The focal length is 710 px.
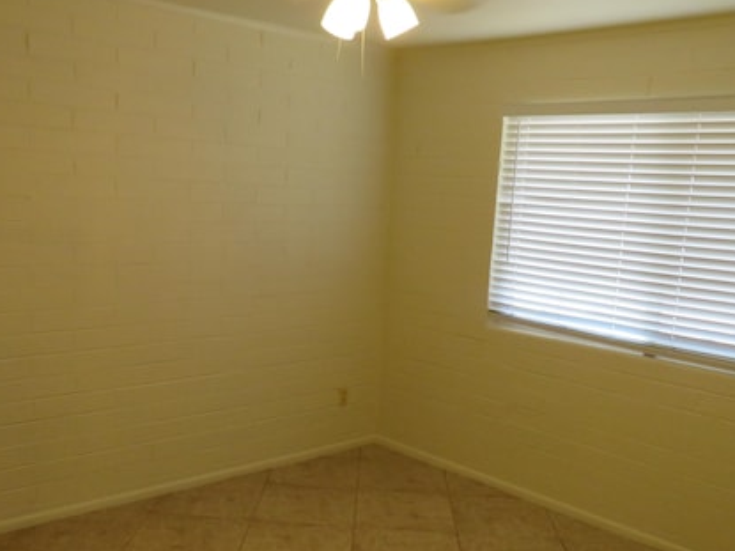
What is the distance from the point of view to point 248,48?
3659mm

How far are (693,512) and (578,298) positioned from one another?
1128 mm

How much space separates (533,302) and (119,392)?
218 cm

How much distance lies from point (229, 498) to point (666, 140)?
2.73 m

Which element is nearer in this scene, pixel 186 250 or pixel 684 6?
pixel 684 6

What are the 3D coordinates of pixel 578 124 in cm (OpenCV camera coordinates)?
(104, -73, 358)

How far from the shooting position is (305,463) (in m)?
4.13

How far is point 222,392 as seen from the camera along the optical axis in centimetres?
378

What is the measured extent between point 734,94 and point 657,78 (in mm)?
342

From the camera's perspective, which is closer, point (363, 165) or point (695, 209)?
point (695, 209)

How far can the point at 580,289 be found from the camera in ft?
11.8

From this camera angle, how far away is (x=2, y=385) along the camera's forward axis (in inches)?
120

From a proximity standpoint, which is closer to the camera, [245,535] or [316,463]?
[245,535]

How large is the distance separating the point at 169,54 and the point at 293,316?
1510 millimetres

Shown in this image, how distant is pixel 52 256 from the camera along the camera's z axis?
10.3ft

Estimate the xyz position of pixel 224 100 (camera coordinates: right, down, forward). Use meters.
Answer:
(-0.72, -0.88, 3.61)

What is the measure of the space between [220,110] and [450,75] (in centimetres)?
131

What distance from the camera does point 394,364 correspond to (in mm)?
4425

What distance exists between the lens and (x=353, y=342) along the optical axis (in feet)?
14.2

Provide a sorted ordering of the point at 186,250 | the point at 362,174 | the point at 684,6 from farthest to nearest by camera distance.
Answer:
the point at 362,174
the point at 186,250
the point at 684,6

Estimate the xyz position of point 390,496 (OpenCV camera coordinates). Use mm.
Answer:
(124, 1200, 3742)

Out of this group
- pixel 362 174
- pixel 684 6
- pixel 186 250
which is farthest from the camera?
pixel 362 174

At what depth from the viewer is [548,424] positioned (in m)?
3.70
